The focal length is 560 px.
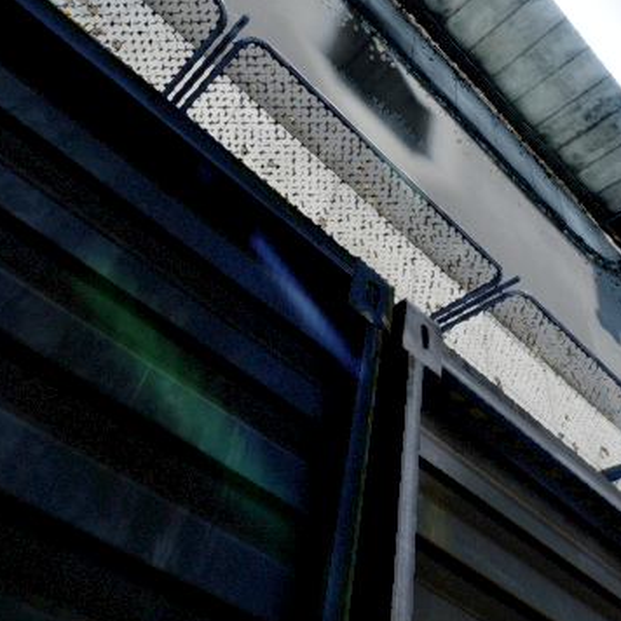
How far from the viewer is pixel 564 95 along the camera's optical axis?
16.9 meters

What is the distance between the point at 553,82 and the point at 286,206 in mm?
17959

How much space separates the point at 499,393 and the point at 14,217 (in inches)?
85.5

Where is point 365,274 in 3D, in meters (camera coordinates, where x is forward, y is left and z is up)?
(2.40, -0.24, 0.17)

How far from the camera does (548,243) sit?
15.4 m

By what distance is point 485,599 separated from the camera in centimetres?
223

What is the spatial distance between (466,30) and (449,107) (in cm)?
332

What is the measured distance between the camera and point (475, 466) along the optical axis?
2.56m

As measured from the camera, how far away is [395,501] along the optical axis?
1958 mm

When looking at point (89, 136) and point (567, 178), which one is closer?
point (89, 136)

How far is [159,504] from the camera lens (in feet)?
5.01

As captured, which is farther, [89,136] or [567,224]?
[567,224]

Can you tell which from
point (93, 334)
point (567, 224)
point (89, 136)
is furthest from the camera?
point (567, 224)

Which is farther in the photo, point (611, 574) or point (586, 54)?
point (586, 54)

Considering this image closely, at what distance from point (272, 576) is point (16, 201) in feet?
4.08

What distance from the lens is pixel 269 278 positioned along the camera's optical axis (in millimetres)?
2150

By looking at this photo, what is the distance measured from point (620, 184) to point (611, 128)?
7.70 ft

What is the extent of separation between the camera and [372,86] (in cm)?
1191

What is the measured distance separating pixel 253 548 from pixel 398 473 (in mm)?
588

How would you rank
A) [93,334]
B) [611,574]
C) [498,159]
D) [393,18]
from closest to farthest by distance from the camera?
1. [93,334]
2. [611,574]
3. [393,18]
4. [498,159]

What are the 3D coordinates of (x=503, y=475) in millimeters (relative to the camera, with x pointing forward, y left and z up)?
(2678, -901, -738)

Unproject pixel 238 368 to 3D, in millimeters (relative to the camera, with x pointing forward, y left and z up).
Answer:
(1871, 224, -172)

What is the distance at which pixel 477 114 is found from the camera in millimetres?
15989
